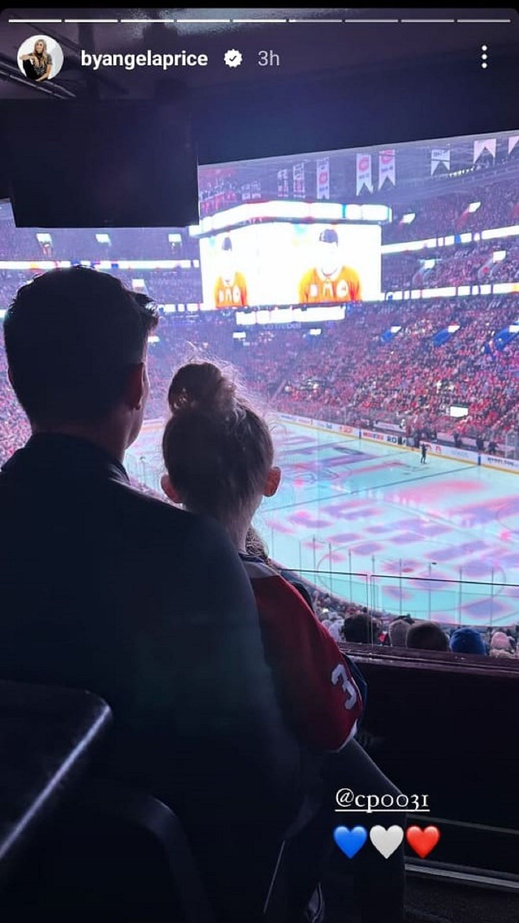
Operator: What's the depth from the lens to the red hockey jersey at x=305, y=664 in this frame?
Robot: Close to 1.41 m.
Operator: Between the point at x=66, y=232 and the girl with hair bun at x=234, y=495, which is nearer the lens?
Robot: The girl with hair bun at x=234, y=495 is closest.
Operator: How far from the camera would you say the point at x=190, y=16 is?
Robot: It's 1.68 m away.
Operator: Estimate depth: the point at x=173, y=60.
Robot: The depth is 1.72 m.
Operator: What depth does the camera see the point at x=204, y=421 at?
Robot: Roughly 1.53 m.
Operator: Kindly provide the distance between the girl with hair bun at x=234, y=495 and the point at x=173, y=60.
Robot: It comes to 0.76 m.
